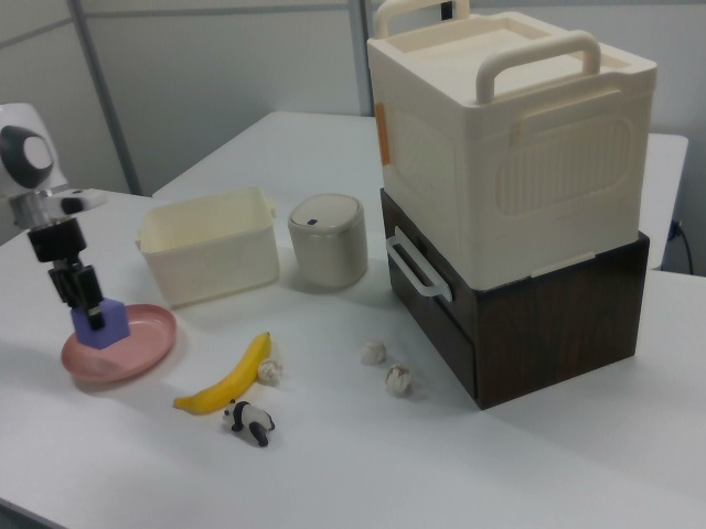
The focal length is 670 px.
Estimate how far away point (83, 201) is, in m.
0.992
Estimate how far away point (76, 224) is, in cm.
103.7
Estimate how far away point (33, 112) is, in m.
0.991
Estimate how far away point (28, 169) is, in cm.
90.6
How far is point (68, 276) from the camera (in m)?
1.031
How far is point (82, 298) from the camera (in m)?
1.031
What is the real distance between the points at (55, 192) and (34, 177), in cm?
7.8
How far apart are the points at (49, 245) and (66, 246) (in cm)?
2.4
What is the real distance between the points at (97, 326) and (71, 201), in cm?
20.1
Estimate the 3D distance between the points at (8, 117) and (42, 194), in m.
0.117
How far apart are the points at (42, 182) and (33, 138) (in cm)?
7.9
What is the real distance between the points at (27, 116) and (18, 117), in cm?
1.8
